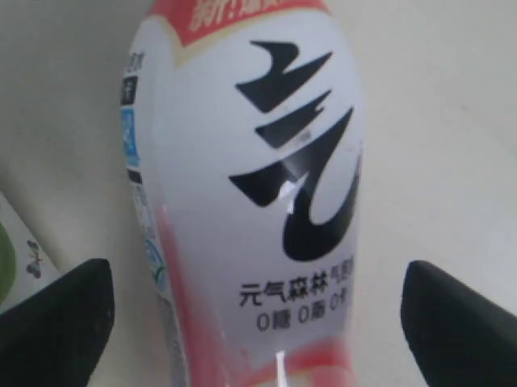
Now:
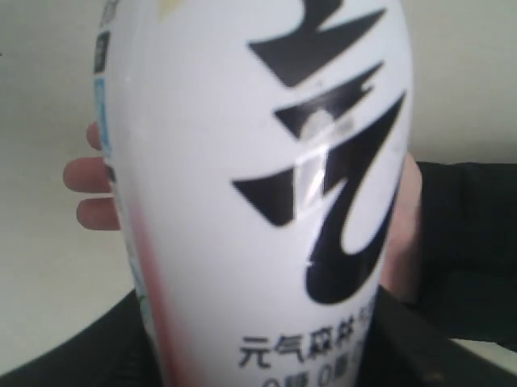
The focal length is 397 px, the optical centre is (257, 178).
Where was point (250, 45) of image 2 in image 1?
moved
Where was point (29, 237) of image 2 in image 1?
out of view
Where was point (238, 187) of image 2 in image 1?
moved
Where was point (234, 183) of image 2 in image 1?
moved
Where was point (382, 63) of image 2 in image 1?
moved
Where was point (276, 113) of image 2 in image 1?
moved
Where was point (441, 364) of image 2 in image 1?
on the gripper
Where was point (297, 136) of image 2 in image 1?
moved
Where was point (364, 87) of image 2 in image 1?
moved
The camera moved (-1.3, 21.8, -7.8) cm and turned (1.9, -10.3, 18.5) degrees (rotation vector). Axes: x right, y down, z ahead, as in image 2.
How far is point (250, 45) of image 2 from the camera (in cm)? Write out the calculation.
Match in image 1: it moved, so can't triangulate
Depth ≈ 6.5 cm
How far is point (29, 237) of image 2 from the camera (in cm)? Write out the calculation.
Match in image 1: out of view, so can't triangulate
Depth ≈ 30.4 cm
